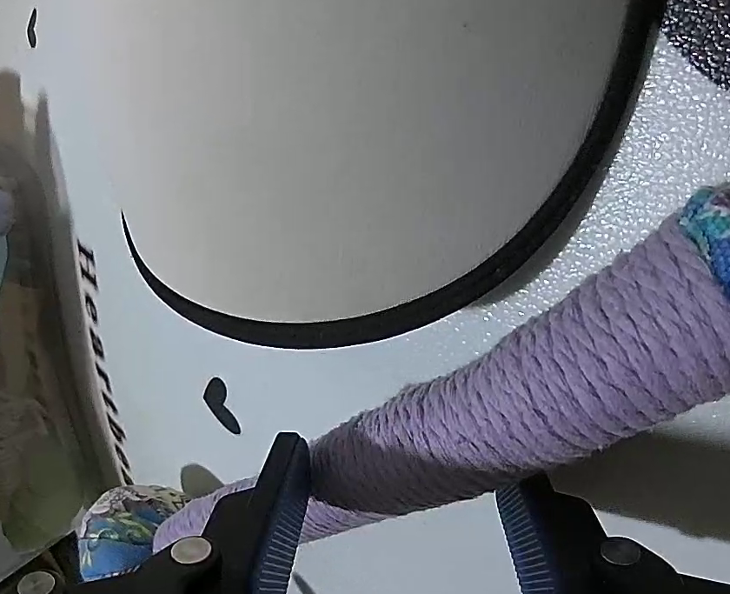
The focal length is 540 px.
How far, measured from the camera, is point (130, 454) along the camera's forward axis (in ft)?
1.070

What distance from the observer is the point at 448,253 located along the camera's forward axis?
0.273ft

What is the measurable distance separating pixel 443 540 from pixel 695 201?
0.116 metres

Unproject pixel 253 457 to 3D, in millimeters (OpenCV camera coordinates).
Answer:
(-45, 63, 203)

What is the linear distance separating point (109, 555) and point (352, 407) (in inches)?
5.31

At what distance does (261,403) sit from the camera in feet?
0.603

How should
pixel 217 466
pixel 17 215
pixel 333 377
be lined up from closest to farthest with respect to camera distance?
pixel 333 377 < pixel 217 466 < pixel 17 215

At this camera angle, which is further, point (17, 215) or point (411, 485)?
point (17, 215)

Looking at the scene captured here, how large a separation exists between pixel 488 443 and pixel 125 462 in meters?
0.330

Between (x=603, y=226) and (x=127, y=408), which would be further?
(x=127, y=408)

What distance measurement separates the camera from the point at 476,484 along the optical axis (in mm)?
94

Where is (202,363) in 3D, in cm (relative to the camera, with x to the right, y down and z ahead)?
(-6.5, 2.6, 20.6)

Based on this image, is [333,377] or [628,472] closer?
[628,472]

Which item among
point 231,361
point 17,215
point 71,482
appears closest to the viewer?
point 231,361

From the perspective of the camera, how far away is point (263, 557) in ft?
0.267

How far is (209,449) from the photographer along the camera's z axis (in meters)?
0.229

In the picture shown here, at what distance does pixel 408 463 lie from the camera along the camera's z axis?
10.0 cm

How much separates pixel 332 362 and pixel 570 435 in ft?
0.270

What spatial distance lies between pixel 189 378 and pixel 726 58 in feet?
0.704

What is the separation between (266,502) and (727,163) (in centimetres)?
10.1

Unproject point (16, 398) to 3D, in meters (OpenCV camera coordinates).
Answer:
(-0.255, 0.071, 0.326)

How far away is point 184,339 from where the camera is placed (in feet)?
0.688

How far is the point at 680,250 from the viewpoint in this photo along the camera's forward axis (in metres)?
0.067
